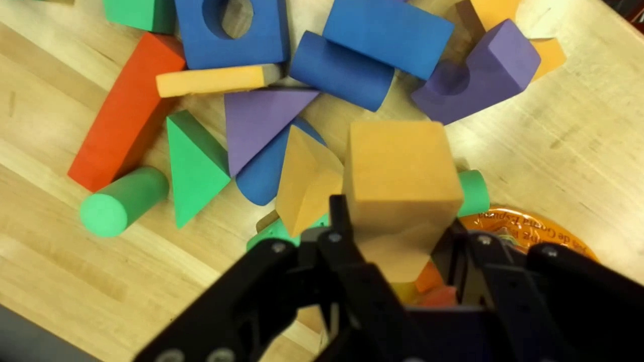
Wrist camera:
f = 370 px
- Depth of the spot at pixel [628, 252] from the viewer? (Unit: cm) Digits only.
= 33.9
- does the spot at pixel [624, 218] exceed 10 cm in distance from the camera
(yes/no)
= Yes
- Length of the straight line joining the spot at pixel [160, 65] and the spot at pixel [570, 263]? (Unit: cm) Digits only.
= 28.9
